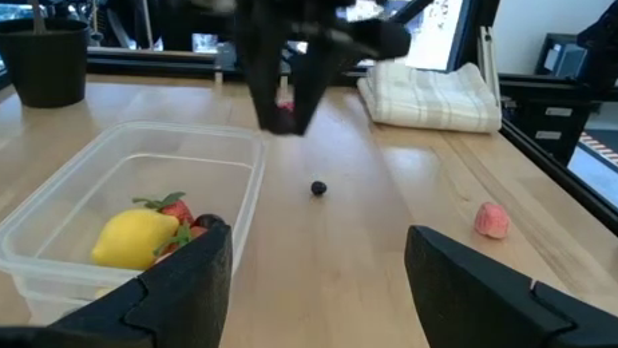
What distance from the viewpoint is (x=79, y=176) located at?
0.271m

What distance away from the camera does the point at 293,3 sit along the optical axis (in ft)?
0.941

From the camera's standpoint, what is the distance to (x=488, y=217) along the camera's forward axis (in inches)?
14.95

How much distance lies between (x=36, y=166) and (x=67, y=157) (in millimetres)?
31

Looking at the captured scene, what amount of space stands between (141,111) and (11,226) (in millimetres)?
372

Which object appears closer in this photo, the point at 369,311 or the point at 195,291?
the point at 195,291

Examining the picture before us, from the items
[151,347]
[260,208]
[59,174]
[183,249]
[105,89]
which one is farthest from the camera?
[105,89]

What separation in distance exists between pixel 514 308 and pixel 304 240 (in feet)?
0.958

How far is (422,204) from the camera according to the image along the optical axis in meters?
0.422

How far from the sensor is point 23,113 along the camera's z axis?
0.516 m

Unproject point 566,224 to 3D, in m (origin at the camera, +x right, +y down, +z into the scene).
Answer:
(0.238, 0.046, 0.415)

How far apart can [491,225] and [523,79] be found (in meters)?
0.453

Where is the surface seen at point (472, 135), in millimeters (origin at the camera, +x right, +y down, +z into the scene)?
(216, -51, 588)

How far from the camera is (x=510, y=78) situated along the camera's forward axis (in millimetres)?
733

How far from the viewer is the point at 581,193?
0.457 meters

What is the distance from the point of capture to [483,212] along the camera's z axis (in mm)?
387

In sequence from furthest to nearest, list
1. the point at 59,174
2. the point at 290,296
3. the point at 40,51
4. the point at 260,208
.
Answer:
the point at 40,51
the point at 260,208
the point at 290,296
the point at 59,174

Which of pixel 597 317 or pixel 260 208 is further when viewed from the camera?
pixel 260 208

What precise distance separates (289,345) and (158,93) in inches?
18.73

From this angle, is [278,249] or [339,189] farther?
[339,189]

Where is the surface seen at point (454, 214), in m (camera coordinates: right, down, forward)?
(0.134, 0.038, 0.410)

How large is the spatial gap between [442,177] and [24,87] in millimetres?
512

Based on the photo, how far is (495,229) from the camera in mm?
376
